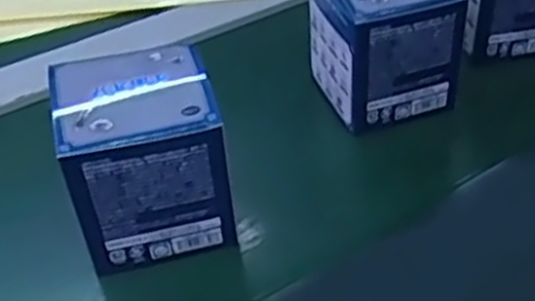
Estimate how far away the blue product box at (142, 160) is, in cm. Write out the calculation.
Endpoints: (123, 53), (158, 263)
Actual size ≈ 12.0 cm
Size in pixels = √((158 - 123)² + (263 - 53)²) = 213 px
Focal length ≈ 760 px
Depth = focal length · actual size / size in pixels = 760 · 12.0 / 213 = 42.8 cm
